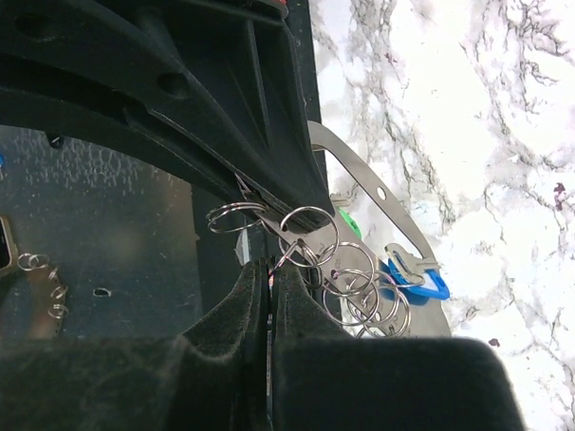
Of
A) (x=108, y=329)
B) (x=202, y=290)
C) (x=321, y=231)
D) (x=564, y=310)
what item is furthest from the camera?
(x=108, y=329)

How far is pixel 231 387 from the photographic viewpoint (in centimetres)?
4.8

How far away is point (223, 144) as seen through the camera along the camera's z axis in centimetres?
12.0

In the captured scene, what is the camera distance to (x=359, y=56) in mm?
382

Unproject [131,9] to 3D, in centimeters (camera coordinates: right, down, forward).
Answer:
(-4.1, -5.4, 9.8)

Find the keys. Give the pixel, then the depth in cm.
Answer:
(417, 283), 18.2 cm

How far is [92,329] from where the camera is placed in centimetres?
45.5

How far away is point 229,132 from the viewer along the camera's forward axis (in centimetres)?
11.7

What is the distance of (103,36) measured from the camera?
0.086 meters

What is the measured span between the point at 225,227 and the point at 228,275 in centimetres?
5.3

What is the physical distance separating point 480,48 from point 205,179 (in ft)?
1.105

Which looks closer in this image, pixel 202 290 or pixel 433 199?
pixel 433 199

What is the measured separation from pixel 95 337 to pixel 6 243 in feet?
0.576

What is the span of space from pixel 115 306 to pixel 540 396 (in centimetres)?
45.6

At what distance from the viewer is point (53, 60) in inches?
3.51

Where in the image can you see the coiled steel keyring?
(361, 285)

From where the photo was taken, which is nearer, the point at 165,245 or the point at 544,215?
the point at 544,215

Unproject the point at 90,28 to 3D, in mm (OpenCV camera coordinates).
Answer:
(-44, -42, 83)

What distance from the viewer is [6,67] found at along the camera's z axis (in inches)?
3.65
